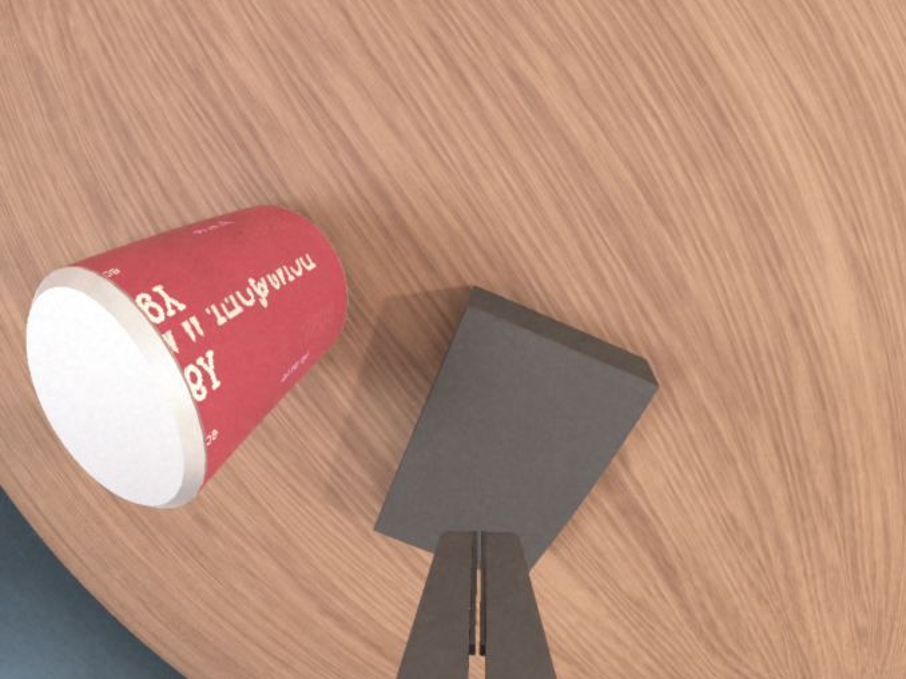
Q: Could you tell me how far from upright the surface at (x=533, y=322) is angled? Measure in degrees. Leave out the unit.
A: 0
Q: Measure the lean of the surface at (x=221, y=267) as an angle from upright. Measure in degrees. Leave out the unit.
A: 0
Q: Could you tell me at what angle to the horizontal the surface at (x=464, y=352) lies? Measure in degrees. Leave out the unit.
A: 0
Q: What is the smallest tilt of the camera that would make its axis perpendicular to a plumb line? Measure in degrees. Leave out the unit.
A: 65
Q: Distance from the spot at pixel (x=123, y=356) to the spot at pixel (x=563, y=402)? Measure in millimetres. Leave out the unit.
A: 144
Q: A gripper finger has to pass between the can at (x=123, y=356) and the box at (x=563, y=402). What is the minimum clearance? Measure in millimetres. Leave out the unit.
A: 45
